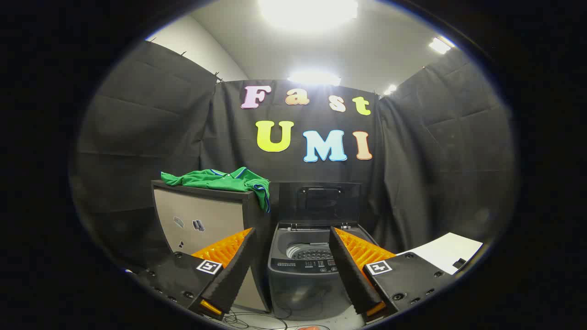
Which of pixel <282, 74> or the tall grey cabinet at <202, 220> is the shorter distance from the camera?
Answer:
the tall grey cabinet at <202, 220>
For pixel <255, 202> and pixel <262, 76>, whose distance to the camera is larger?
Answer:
pixel <262, 76>
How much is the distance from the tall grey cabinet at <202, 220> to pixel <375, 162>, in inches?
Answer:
52.7 inches
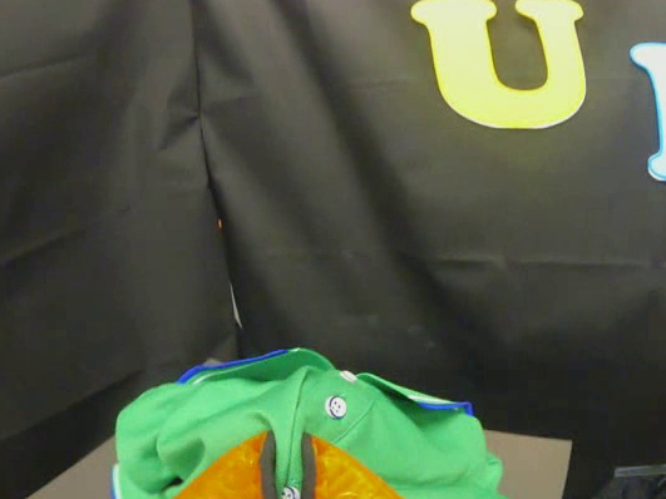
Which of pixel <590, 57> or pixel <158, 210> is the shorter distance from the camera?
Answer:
pixel <590, 57>
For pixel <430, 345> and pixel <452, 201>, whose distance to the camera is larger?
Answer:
pixel <430, 345>
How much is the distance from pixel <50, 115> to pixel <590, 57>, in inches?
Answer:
38.6 inches
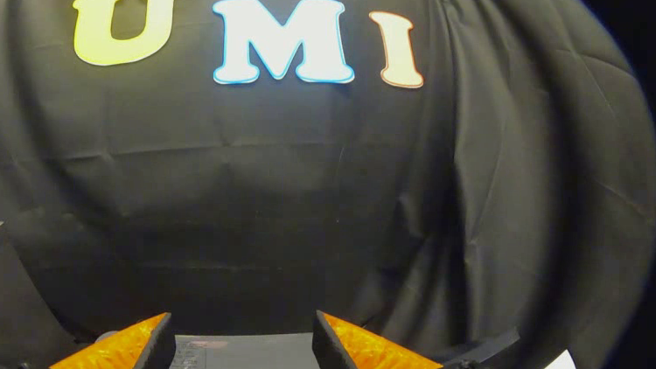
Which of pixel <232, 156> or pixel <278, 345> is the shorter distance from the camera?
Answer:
pixel <278, 345>
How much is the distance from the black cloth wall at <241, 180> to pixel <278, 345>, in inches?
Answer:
19.7 inches
